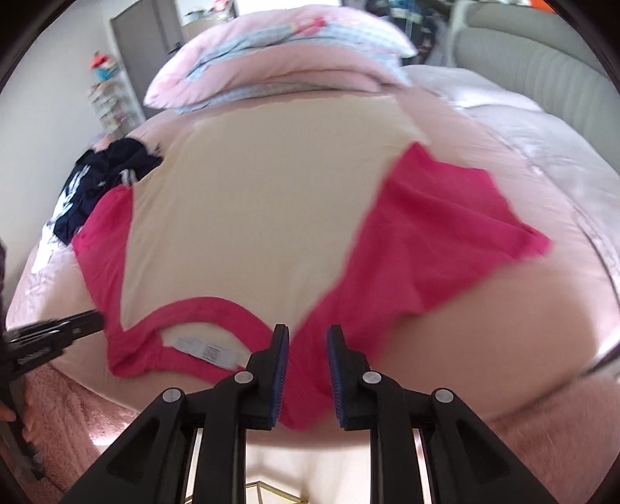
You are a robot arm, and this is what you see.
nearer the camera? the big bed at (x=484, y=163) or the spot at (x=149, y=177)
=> the big bed at (x=484, y=163)
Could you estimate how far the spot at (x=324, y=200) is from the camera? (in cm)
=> about 25.0 centimeters
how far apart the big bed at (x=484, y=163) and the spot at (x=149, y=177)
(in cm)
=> about 58.6 centimeters
